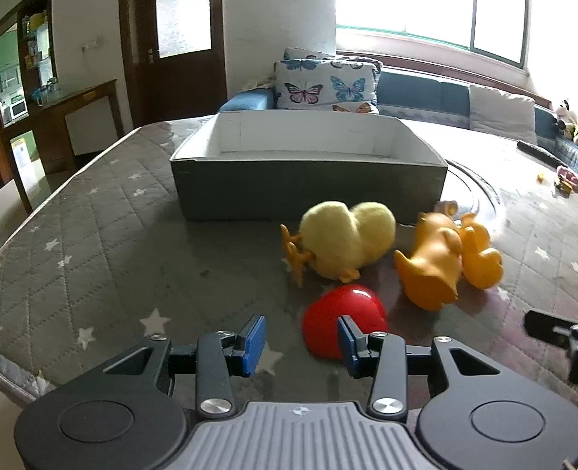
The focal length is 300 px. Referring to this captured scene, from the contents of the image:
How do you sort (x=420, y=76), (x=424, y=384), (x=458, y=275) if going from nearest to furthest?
(x=424, y=384) < (x=458, y=275) < (x=420, y=76)

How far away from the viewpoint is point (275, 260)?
26.0 centimetres

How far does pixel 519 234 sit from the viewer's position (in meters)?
0.28

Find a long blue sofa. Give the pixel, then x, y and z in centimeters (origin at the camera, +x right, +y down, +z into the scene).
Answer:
(423, 92), at (90.4, -99.2, 170.0)

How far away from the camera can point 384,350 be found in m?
0.09

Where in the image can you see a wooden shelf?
(23,63)

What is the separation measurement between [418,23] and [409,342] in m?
2.99

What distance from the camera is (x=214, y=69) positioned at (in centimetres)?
203.1

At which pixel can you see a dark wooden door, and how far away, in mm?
(173, 47), 2038 mm

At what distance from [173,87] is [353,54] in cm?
151.4

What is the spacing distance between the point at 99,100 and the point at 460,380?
280.0 centimetres

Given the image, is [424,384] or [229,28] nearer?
[424,384]

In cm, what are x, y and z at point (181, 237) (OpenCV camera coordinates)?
(-11.1, 0.2, 29.1)

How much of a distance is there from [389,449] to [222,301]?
0.635 feet

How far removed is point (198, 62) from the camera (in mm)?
2010

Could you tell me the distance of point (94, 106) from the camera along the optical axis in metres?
1.98

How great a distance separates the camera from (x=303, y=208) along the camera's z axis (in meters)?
0.29

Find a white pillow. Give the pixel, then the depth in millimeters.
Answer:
(500, 112), 1561 millimeters

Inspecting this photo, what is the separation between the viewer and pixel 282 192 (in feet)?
0.93

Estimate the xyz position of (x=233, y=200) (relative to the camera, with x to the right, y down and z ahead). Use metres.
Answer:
(-0.056, -0.035, 0.290)

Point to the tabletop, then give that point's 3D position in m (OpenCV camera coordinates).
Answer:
(101,225), at (-0.236, -0.015, 0.317)

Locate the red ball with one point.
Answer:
[325, 322]

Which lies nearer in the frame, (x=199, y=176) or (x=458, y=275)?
(x=458, y=275)
